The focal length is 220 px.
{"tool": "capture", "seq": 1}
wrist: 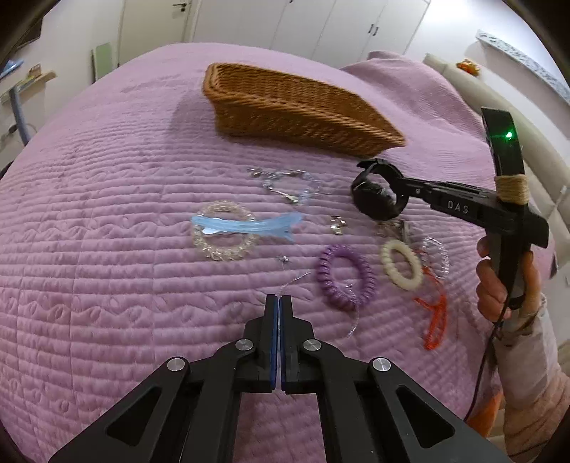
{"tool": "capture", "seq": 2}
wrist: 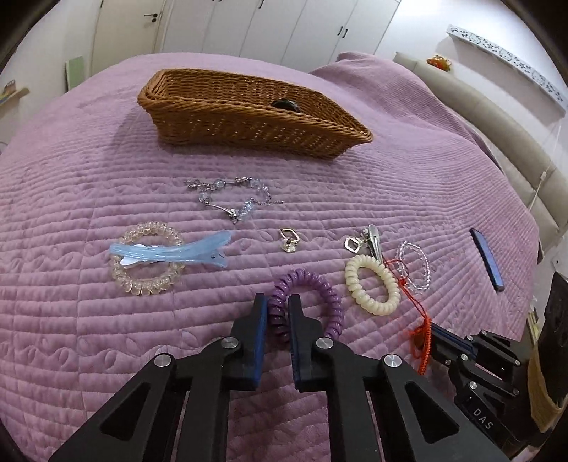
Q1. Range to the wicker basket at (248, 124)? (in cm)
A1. 19.6 cm

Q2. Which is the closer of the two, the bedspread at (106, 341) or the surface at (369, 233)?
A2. the bedspread at (106, 341)

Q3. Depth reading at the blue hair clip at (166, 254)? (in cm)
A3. 11.6 cm

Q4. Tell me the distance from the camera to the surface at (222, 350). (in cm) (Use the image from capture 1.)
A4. 7.5 cm

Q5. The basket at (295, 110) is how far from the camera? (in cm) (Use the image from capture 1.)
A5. 19.5 cm

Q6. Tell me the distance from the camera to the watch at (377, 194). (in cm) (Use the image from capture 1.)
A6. 20.4 cm

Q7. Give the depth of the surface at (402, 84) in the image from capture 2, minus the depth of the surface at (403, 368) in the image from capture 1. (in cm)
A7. 72.3 cm

